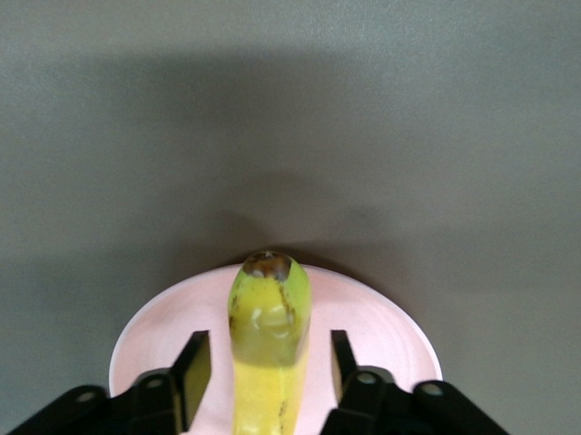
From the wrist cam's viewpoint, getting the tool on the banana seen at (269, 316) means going up.
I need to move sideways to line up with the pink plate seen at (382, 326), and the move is 0.06m right.
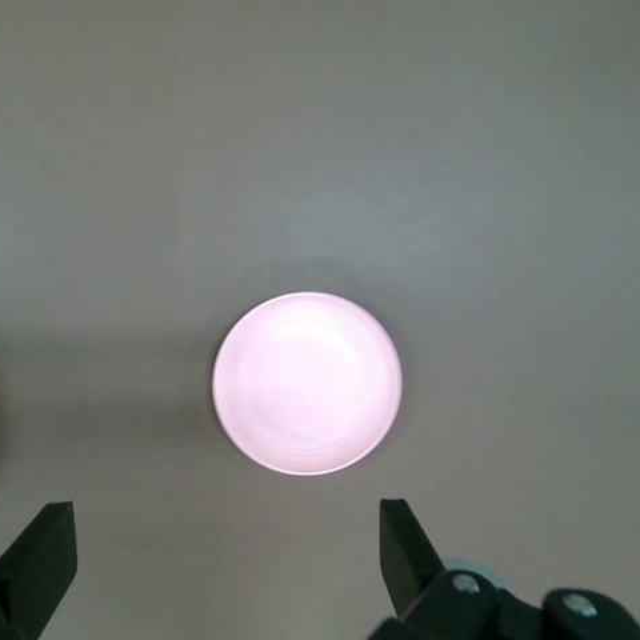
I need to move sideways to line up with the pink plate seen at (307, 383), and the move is 0.06m right.
